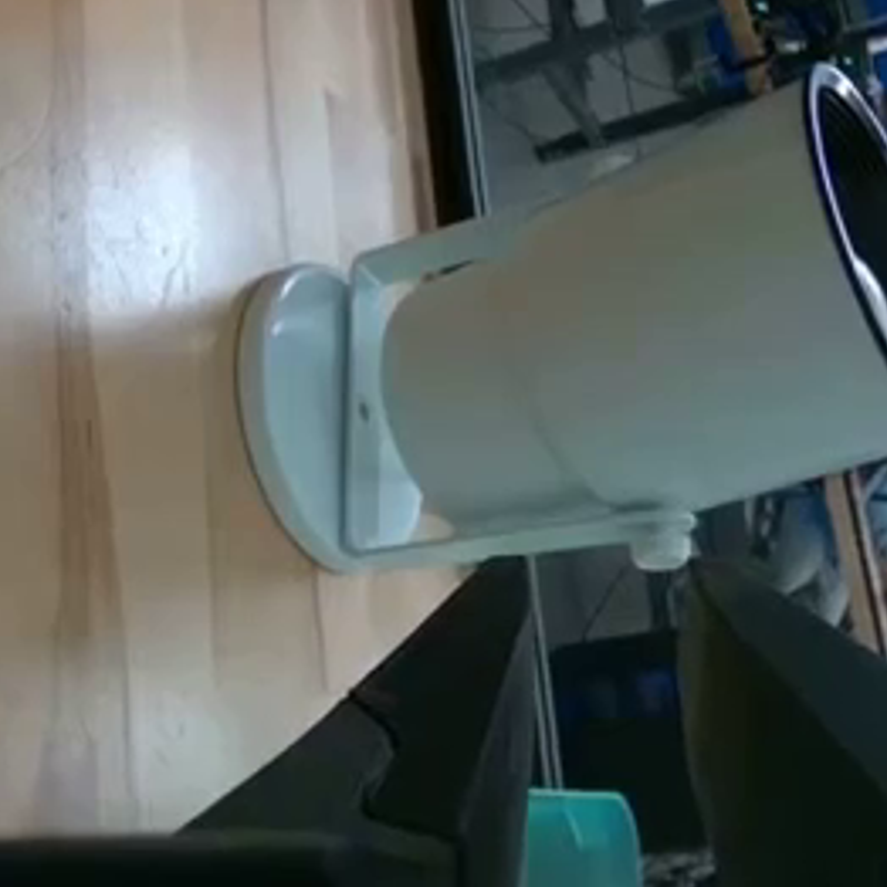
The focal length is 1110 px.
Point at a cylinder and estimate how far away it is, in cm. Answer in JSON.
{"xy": [699, 350], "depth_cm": 27.8}
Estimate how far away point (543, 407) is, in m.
0.305
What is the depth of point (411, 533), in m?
0.368
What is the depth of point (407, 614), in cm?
40.3
